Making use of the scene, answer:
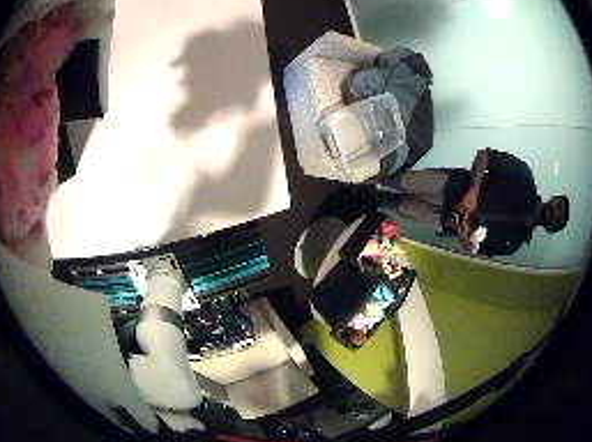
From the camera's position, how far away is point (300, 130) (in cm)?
104.0

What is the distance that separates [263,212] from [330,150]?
591mm

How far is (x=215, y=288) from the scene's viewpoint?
0.47 meters

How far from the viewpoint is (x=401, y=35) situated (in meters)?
0.87

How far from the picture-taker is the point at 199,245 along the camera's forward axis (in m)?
0.41

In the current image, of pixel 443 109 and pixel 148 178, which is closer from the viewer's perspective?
pixel 148 178

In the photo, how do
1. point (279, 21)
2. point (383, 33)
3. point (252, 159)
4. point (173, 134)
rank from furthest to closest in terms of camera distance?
point (383, 33)
point (279, 21)
point (252, 159)
point (173, 134)

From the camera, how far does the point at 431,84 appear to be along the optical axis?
67.4 centimetres

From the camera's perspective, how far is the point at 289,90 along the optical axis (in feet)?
3.12

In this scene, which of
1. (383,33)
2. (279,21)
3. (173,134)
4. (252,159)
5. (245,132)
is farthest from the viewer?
(383,33)

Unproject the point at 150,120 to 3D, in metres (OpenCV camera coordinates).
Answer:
(-0.289, -0.170, 0.230)

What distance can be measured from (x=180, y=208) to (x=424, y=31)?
223.4 cm

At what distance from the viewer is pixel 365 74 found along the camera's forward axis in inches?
27.19

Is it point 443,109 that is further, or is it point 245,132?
point 443,109

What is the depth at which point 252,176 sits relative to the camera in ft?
1.25

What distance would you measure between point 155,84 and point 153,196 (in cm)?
23.3

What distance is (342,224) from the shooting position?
1734mm

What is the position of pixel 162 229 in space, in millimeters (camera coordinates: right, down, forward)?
(-279, 37, 318)

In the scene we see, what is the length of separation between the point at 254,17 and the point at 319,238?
1576mm

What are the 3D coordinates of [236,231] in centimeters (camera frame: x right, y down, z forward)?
(-15.5, 3.2, 45.0)

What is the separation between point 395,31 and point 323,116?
1586 millimetres

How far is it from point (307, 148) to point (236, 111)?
0.83 meters

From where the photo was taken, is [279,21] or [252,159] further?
[279,21]
